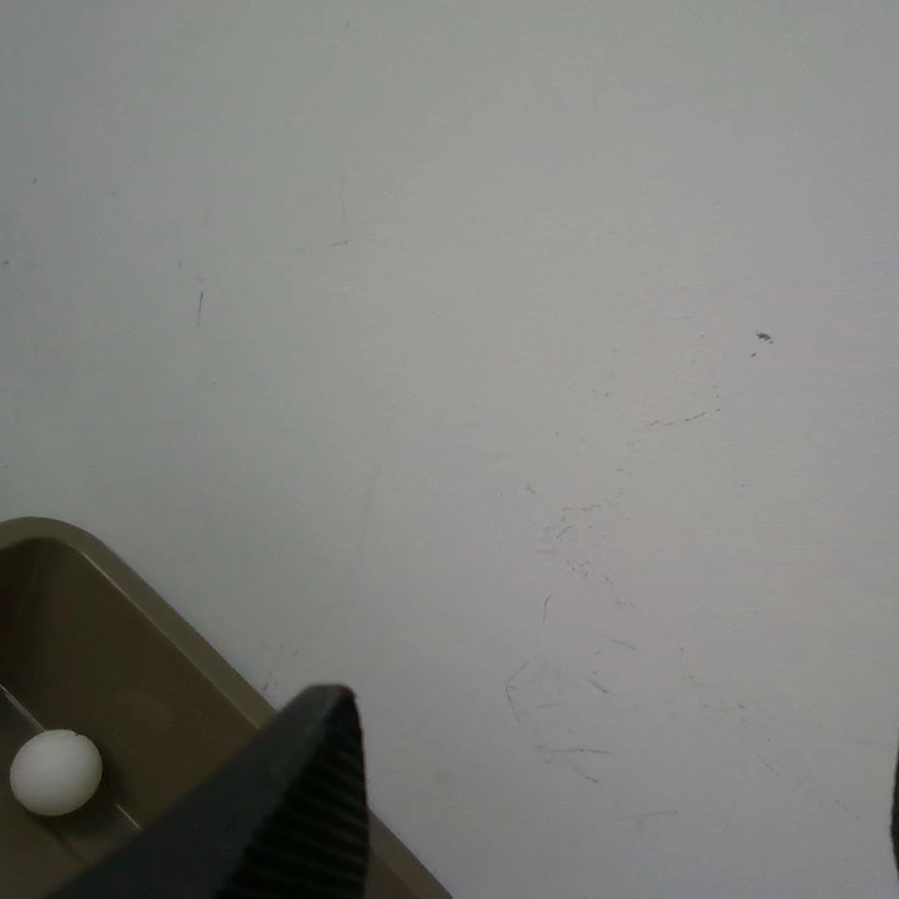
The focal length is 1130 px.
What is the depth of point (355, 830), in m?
0.111
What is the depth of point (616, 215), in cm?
43.1
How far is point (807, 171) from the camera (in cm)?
39.9
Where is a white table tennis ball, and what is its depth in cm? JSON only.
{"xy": [54, 778], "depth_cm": 52.7}
